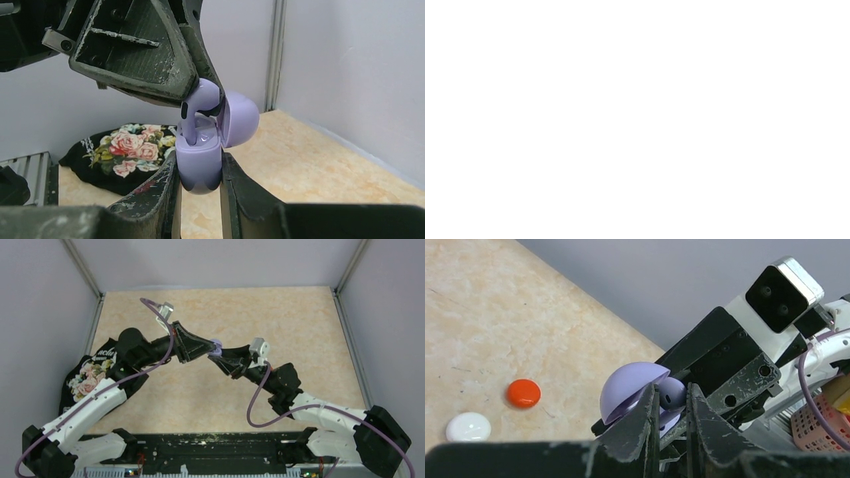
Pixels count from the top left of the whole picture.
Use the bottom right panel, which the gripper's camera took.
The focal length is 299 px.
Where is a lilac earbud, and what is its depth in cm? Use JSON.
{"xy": [671, 390], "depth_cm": 13.9}
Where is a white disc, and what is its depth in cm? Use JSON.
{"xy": [467, 426], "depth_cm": 38.1}
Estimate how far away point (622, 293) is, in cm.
79.3
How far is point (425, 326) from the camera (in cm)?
45.0
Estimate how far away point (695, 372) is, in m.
0.226
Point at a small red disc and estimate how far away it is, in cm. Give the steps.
Pixel: (525, 392)
Edges: (512, 405), (534, 382)
Span in the image = sqrt((534 - 512)^2 + (405 - 382)^2) = 32 px
True span ≈ 4.7 cm
Depth = focal length * true span / span in the image = 299 * 4.7 / 32 = 43.9 cm
